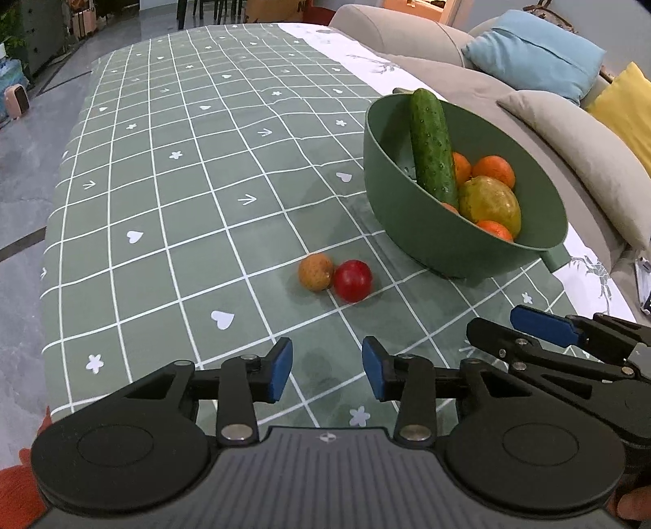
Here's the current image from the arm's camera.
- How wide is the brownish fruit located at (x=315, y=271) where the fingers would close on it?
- around 0.023 metres
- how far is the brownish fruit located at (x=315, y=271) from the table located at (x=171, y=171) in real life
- around 0.179 metres
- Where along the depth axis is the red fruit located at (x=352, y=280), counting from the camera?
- around 0.197 metres
